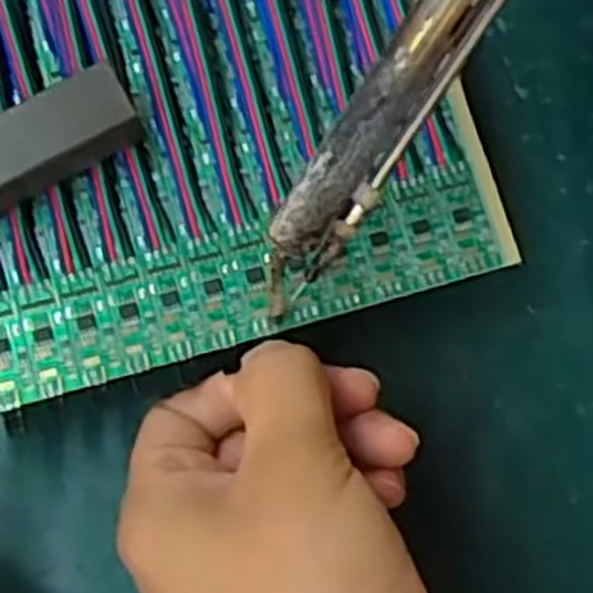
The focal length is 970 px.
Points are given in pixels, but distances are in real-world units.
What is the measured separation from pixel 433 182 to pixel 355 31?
51 millimetres

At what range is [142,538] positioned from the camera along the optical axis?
0.231 metres

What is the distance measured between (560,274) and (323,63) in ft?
0.318

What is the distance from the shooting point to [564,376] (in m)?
0.292

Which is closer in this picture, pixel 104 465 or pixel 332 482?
pixel 332 482

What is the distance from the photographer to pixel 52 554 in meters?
0.286

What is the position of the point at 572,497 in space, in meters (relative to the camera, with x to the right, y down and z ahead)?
(0.081, 0.059, 0.283)

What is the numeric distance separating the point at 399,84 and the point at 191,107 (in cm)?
7.8

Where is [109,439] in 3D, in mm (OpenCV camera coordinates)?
(-56, 43, 292)

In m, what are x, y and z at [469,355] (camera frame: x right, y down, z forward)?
(0.053, 0.018, 0.296)

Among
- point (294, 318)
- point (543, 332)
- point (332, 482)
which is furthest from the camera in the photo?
point (543, 332)

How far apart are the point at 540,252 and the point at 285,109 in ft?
0.298

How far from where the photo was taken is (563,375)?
0.959ft

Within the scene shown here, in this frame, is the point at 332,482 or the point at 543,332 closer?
the point at 332,482

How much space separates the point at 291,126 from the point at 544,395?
110mm

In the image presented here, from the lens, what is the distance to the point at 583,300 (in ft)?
0.974

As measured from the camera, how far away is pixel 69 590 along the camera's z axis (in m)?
0.284

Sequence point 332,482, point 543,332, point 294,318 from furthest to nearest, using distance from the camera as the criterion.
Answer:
point 543,332, point 294,318, point 332,482

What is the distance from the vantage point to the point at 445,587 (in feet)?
0.903

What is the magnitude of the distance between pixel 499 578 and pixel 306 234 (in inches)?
4.62

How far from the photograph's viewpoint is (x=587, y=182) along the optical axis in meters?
0.308

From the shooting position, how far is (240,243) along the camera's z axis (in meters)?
0.272
